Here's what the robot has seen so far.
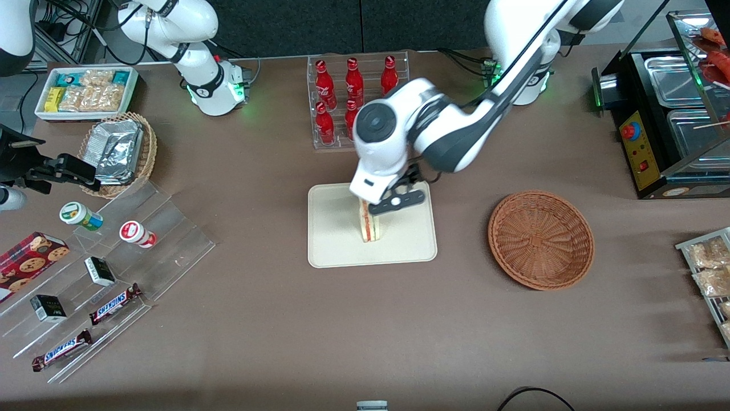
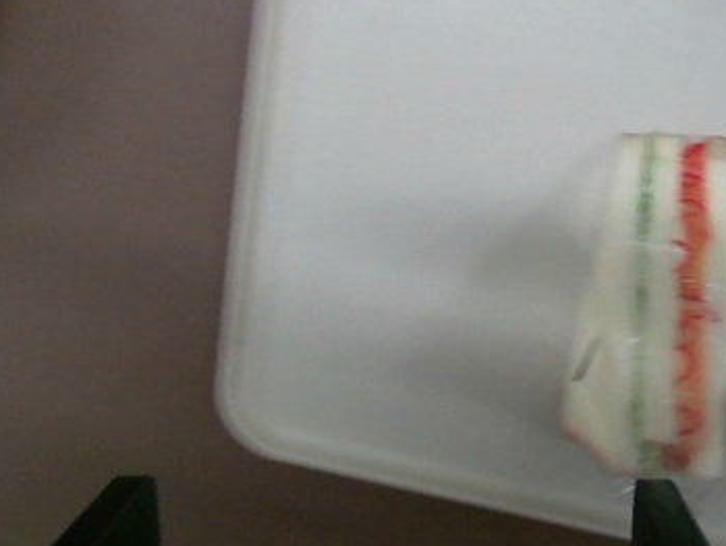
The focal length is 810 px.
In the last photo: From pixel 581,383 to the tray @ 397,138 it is 13.7 centimetres.
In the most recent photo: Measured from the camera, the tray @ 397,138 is 36.6 centimetres away.
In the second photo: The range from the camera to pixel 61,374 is 44.6 centimetres.
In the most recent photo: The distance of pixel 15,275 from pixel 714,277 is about 34.1 centimetres.
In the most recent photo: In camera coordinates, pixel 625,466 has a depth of 31.9 centimetres.
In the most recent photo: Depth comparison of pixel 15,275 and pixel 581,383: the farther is pixel 15,275.
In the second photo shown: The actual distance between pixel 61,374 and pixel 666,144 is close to 32.7 centimetres.
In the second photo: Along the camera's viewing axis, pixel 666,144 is 33.0 centimetres out.
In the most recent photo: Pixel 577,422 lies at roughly 35.1 centimetres from the camera.
